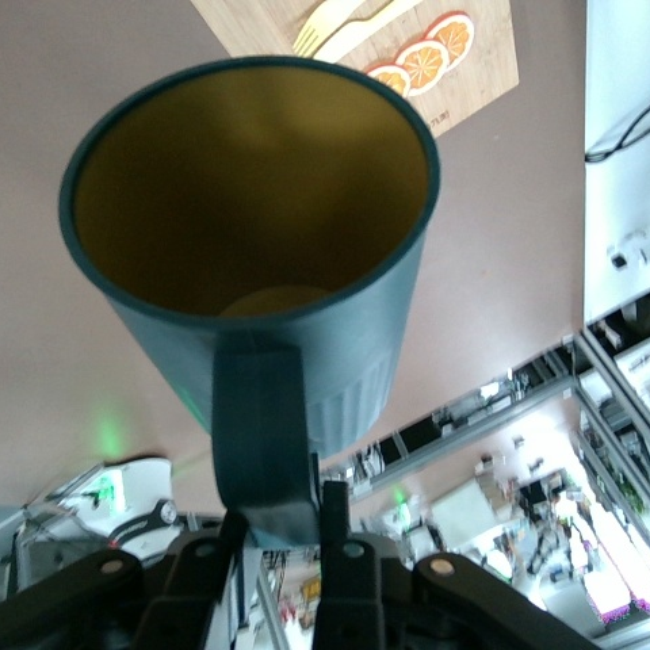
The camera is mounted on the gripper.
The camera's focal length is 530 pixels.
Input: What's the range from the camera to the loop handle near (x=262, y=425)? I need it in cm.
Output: 9.9 centimetres.
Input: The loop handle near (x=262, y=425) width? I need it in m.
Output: 0.018 metres.
